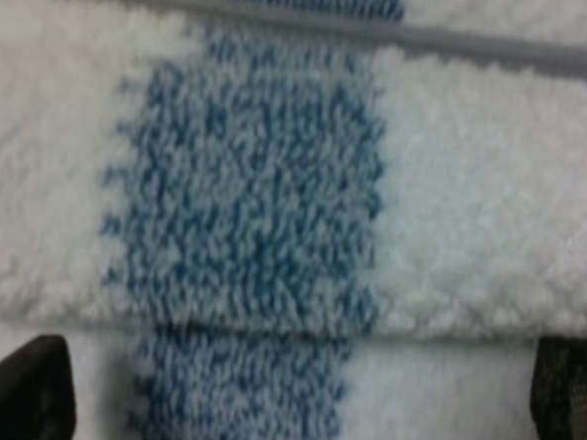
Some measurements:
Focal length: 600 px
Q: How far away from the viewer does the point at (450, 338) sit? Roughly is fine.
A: The camera is 5 in from the point at (450, 338).
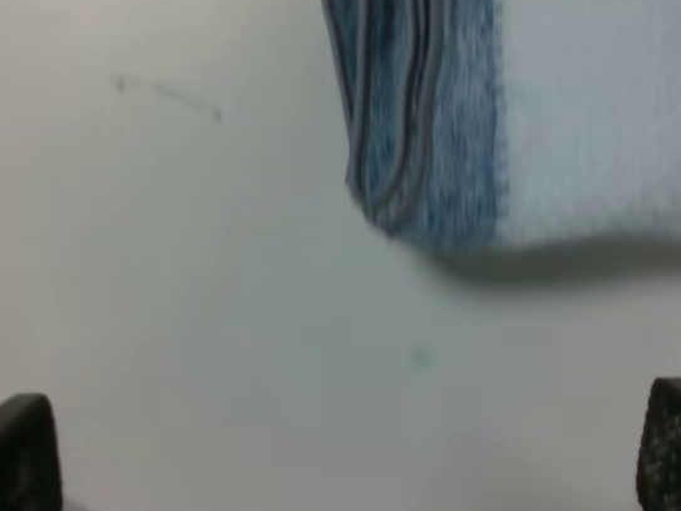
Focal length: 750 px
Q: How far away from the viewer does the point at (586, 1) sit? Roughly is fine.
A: The camera is 12 in from the point at (586, 1).
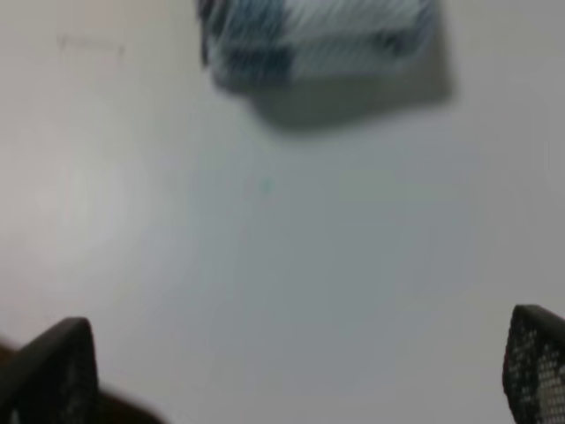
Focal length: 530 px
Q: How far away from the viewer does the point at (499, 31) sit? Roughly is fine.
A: The camera is 17 in from the point at (499, 31).
